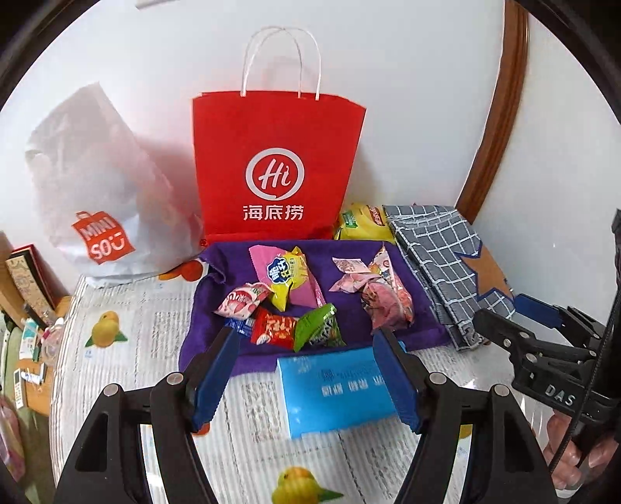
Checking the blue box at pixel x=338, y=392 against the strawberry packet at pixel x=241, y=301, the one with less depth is the blue box.
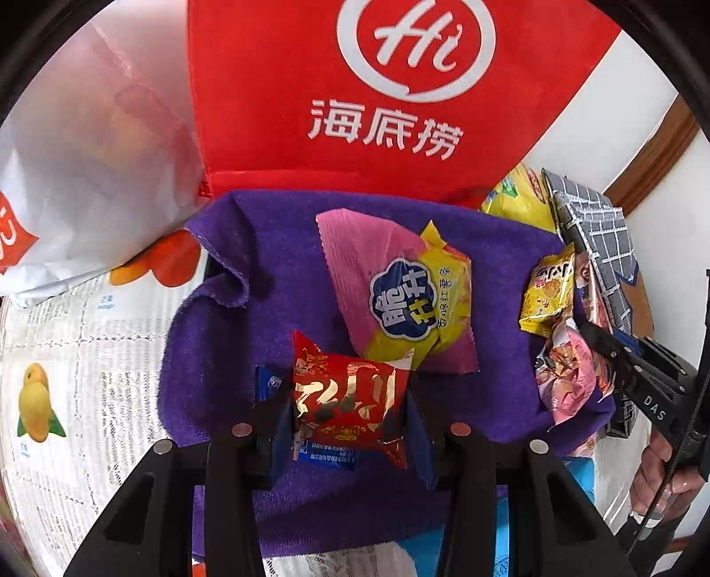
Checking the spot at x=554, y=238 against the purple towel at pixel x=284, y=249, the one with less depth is the purple towel at pixel x=284, y=249.
